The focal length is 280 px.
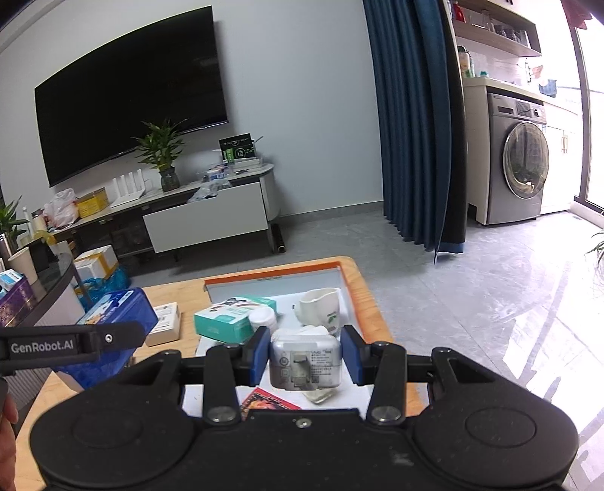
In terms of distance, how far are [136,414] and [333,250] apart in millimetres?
1435

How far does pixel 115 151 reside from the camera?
1363 millimetres

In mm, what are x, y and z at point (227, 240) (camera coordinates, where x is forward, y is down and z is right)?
(1789, -162, -503)

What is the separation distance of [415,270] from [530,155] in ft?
4.000

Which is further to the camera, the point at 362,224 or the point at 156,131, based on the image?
the point at 362,224

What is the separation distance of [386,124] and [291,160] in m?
0.619

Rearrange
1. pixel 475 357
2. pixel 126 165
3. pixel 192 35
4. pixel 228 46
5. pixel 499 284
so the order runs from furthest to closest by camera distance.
pixel 126 165
pixel 228 46
pixel 192 35
pixel 499 284
pixel 475 357

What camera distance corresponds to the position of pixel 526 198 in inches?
53.52

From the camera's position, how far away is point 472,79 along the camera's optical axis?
1.125m

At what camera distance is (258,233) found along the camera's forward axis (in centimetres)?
182.7

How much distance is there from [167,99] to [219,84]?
0.317 meters

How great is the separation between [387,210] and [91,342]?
1718 mm

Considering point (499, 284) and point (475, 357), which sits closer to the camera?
point (475, 357)

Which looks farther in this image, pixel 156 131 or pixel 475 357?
pixel 156 131

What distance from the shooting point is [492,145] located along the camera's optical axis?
4.008 ft

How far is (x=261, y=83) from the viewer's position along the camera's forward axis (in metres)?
1.400

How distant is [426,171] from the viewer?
1.152 metres

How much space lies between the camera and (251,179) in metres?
1.322

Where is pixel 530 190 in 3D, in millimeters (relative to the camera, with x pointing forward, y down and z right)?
(1324, -477, 1452)

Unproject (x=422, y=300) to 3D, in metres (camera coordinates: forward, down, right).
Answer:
(1.000, 0.132, 0.453)

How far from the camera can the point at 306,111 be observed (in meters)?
1.513

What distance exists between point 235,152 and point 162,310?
130.3 centimetres

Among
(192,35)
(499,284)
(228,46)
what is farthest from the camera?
(228,46)
